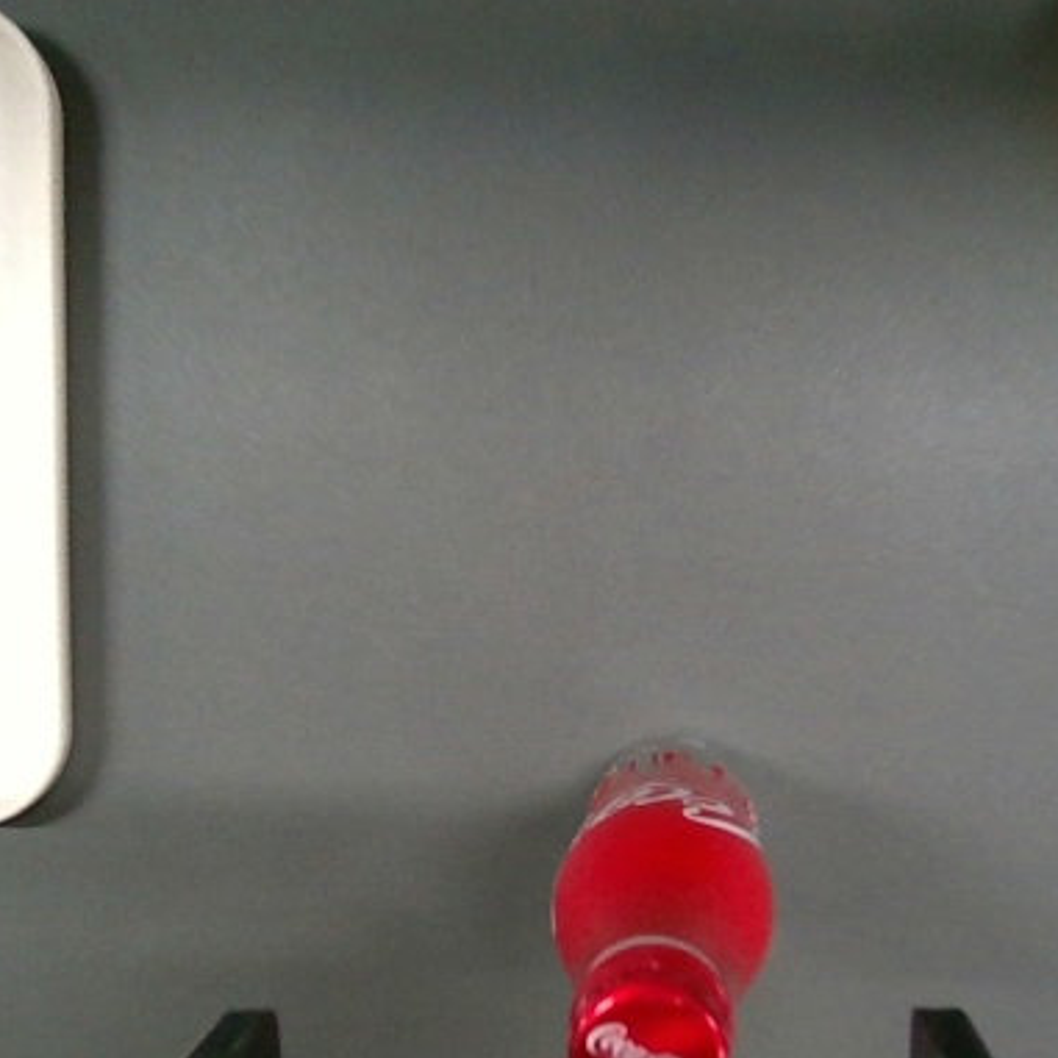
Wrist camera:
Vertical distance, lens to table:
34.1 cm
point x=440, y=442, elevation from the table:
0.0 cm
